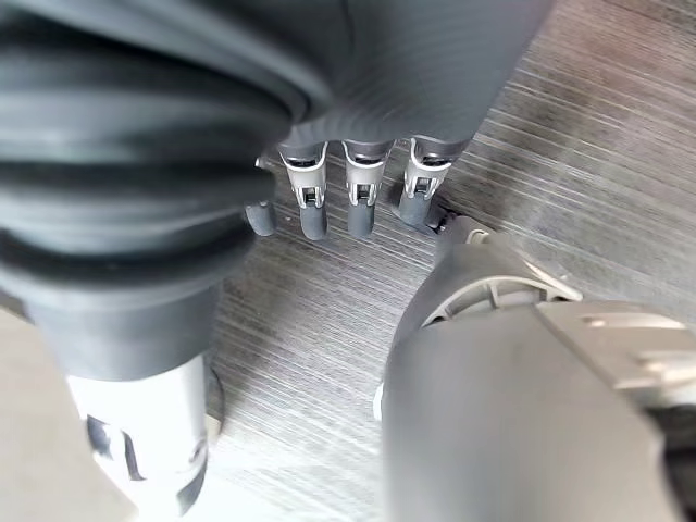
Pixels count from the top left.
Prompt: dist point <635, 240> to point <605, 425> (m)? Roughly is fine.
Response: 0.62 meters

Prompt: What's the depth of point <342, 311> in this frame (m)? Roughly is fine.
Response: 0.68 meters

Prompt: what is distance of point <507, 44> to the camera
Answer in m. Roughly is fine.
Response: 0.09 meters

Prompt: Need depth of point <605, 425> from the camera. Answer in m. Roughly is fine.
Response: 0.10 meters

